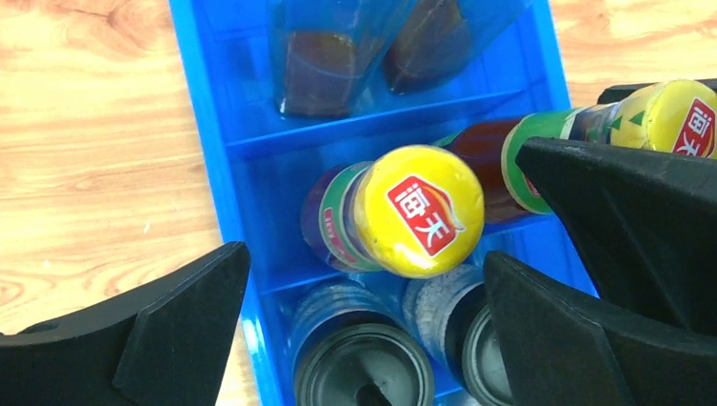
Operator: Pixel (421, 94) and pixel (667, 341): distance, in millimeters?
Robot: 251 mm
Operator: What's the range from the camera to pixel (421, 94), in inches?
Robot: 11.7 in
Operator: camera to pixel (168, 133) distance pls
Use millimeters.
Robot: 278 mm
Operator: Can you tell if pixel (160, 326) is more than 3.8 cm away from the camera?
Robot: yes
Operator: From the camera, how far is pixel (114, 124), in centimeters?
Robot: 27.3 cm
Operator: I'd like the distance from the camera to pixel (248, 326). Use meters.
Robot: 0.198 m
